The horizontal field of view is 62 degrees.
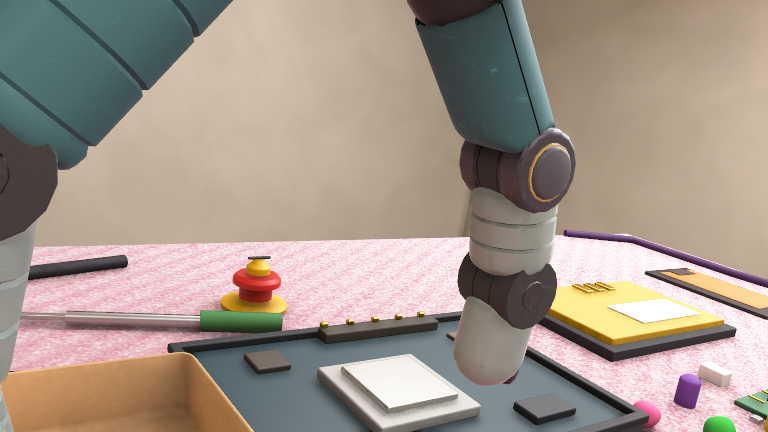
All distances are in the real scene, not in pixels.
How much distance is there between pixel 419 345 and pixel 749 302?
0.650 metres

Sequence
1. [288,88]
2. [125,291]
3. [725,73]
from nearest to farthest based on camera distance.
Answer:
[125,291] → [725,73] → [288,88]

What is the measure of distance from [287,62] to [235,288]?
2.042 m

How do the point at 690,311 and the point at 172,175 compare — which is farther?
the point at 172,175

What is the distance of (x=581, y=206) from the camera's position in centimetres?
282.9

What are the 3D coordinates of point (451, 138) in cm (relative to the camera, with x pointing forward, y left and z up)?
(324.9, -34.3, 39.4)

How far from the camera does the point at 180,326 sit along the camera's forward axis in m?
0.624

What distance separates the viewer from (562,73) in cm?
291.7

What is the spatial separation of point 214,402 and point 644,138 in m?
2.484

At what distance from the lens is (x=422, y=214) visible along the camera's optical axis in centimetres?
327.3

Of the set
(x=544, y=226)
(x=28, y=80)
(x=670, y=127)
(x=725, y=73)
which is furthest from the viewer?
(x=670, y=127)

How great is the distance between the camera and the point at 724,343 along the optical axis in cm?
82.7

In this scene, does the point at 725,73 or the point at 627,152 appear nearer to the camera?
the point at 725,73

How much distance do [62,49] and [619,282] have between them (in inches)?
37.39

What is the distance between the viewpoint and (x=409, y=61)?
2988mm

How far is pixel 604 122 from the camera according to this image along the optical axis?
2.733m

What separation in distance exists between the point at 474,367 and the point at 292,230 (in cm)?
263.5

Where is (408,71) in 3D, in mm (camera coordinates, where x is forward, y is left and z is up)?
(2999, -115, 678)

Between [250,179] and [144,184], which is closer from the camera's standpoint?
[144,184]

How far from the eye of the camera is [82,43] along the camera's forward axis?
117 millimetres

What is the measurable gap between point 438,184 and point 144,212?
4.775ft

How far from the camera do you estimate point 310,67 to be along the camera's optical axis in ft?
8.914

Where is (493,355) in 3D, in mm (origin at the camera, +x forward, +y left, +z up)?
(273, -47, -60)
